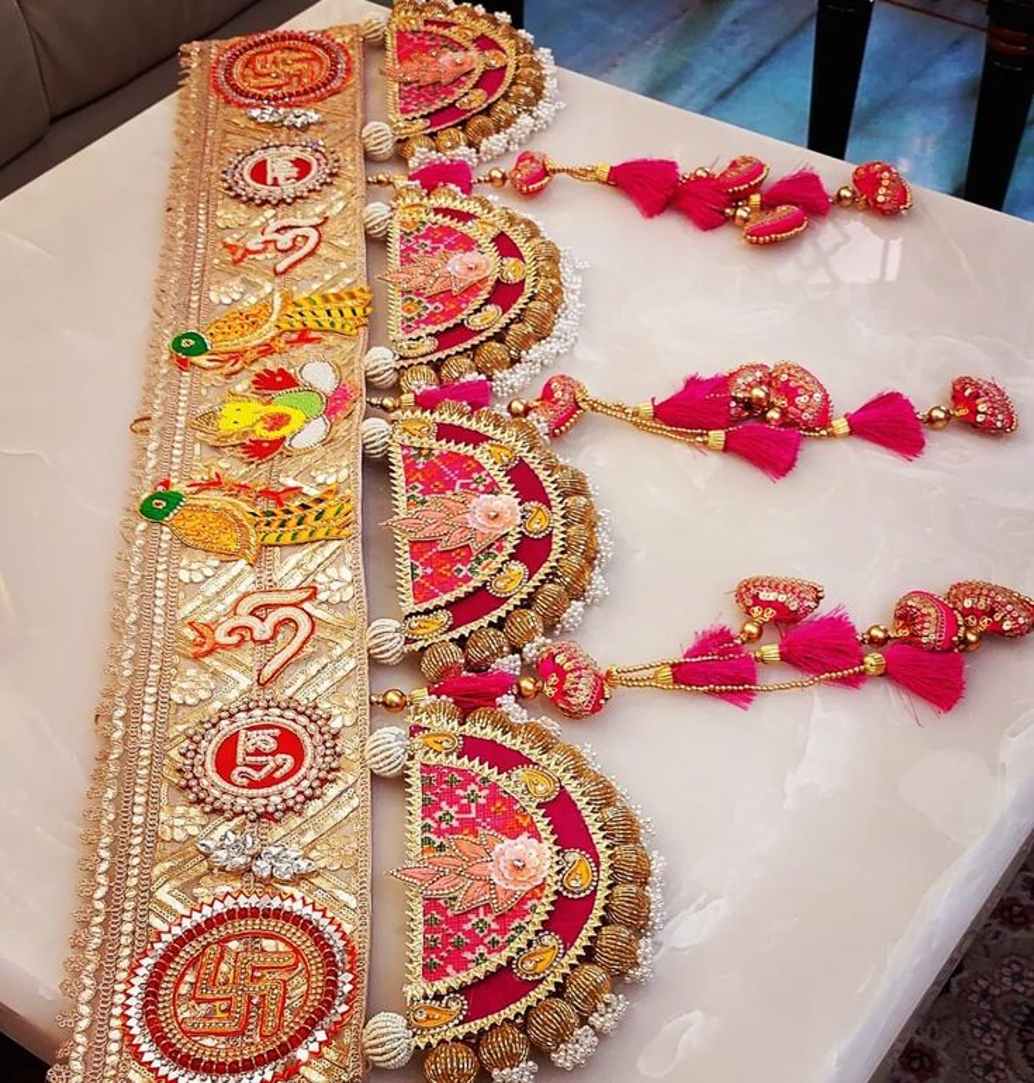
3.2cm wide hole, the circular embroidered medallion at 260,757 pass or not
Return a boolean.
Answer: False
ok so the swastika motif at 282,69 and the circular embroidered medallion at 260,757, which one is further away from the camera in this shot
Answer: swastika motif
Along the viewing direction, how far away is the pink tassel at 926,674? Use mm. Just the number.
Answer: 869
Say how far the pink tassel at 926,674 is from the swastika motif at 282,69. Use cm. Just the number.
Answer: 53.3
